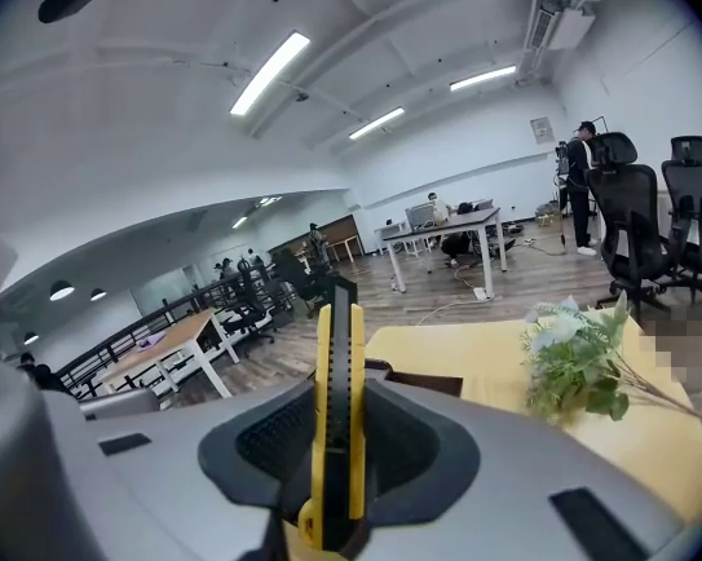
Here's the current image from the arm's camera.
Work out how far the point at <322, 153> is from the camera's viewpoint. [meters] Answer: 4.58
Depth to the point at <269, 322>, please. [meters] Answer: 2.89
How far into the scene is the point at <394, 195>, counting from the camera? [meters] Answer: 4.98
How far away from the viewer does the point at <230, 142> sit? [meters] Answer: 2.65
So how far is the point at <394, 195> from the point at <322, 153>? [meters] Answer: 2.21
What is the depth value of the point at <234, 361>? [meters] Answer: 2.07
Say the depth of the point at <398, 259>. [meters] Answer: 4.31
